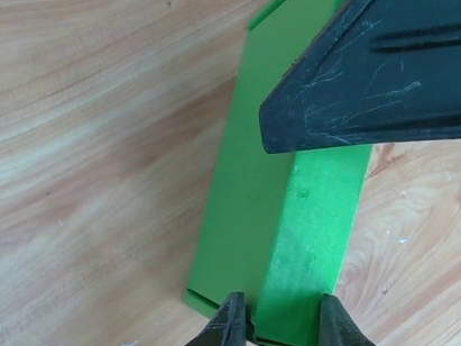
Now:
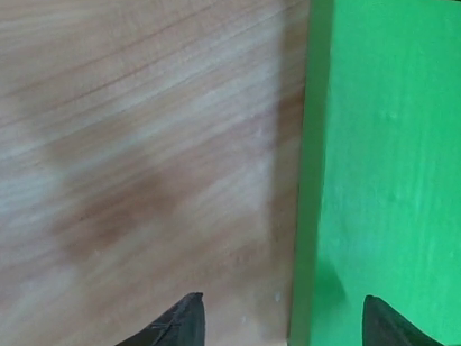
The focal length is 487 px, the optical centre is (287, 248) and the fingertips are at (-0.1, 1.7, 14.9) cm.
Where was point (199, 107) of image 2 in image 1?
[135, 104]
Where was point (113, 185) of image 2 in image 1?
[72, 166]
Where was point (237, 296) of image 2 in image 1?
[181, 256]
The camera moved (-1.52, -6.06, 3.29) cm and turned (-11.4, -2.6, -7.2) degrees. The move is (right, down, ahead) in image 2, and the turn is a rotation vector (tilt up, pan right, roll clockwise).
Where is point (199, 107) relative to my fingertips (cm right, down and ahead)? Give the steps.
In image 1: (135, 104)
Lens distortion: small
Without the rotation = (135, 104) rotated by (11.4, 2.6, 7.2) degrees = (174, -25)
Parallax in y = -25 - 107 = -132 px
Pixels from centre = -25 - 248 = -273 px
Depth = (focal length * move down - pixels from centre * move ahead) / parallax = (487 * (-6.06) - (-273) * 3.29) / (-132) = (-2951.22 - (-898.17)) / (-132) = -2053.05 / (-132) = 15.6 cm
Right of the camera = (x - centre x) * depth / focal length = (199 - 287) * 15.6 / 487 = -2.8 cm
Down from the camera = (y - centre y) * depth / focal length = (107 - 248) * 15.6 / 487 = -4.5 cm
Offset = (right, down, depth) - fingertips = (-2.8, -4.5, 15.6) - (-0.1, 1.7, 14.9) = (-2.7, -6.2, 0.7) cm
Between the fingers? no
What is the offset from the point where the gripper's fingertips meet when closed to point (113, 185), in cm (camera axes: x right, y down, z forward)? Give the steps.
In image 1: (72, 166)
Lens distortion: small
Without the rotation = (72, 166) rotated by (11.4, 2.6, 7.2) degrees = (104, 38)
Parallax in y = 38 - 185 = -147 px
Pixels from centre = 38 - 248 = -210 px
Depth = (focal length * move down - pixels from centre * move ahead) / parallax = (487 * (-6.06) - (-210) * 3.29) / (-147) = (-2951.22 - (-690.9)) / (-147) = -2260.32 / (-147) = 15.4 cm
Right of the camera = (x - centre x) * depth / focal length = (113 - 287) * 15.4 / 487 = -5.5 cm
Down from the camera = (y - centre y) * depth / focal length = (185 - 248) * 15.4 / 487 = -2.0 cm
Offset = (right, down, depth) - fingertips = (-5.5, -2.0, 15.4) - (-0.1, 1.7, 14.9) = (-5.4, -3.7, 0.5) cm
Between the fingers? no
